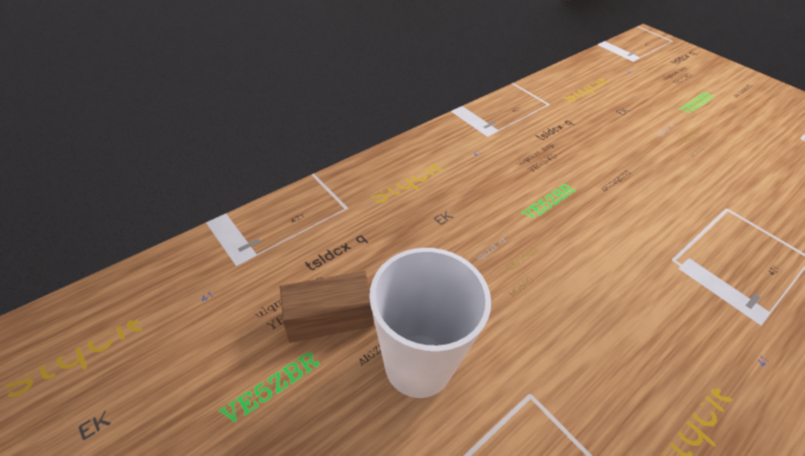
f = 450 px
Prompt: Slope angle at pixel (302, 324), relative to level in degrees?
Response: 90

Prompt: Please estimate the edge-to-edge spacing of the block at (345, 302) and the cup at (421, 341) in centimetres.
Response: 1.7

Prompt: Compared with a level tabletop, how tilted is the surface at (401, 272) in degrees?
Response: 83

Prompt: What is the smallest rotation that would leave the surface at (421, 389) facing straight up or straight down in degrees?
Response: 83

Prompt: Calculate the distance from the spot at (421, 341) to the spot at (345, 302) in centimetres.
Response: 6.4

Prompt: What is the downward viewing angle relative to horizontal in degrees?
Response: 48

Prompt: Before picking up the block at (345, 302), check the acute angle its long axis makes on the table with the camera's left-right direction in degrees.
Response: 14

